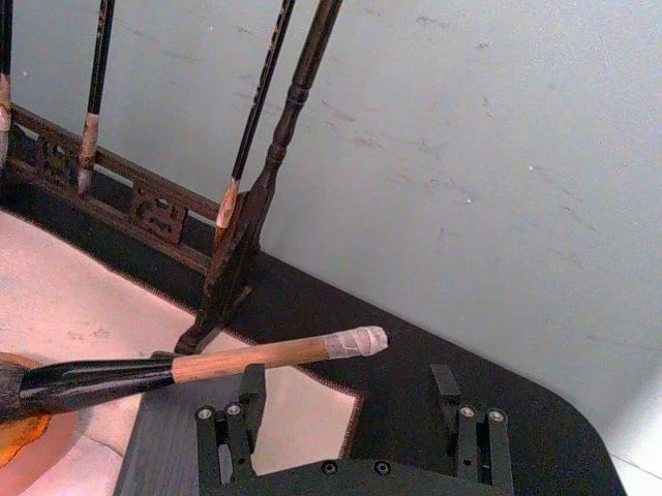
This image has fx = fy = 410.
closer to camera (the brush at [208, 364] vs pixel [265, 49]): the brush at [208, 364]
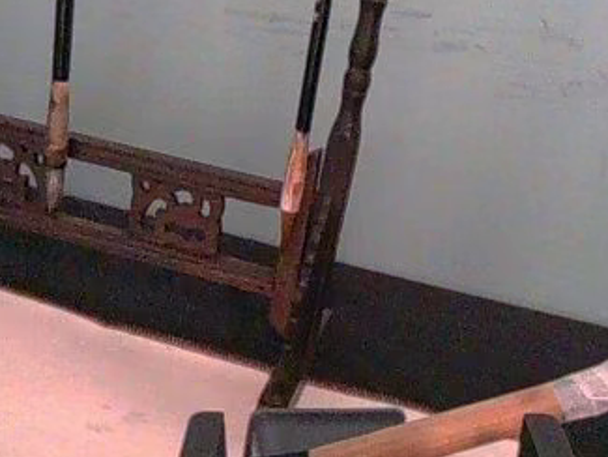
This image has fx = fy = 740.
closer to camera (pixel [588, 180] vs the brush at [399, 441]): the brush at [399, 441]
